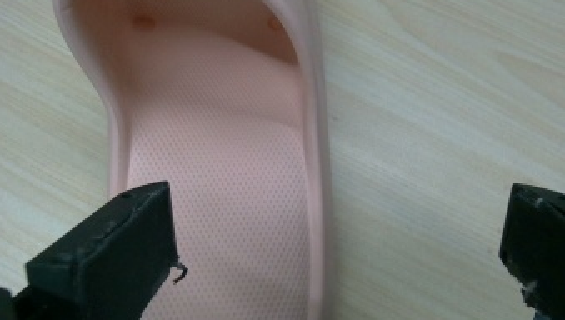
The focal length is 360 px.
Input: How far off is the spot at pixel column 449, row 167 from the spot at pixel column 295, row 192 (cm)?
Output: Best guess: 8.2 centimetres.
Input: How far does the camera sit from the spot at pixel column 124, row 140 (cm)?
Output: About 15.5 centimetres from the camera.
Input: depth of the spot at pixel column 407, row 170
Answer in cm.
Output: Looks like 17.5 centimetres.
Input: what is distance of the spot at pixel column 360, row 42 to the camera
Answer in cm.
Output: It's 20.3 centimetres away.
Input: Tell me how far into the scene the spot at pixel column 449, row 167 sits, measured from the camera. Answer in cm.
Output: 17.5 centimetres or so.
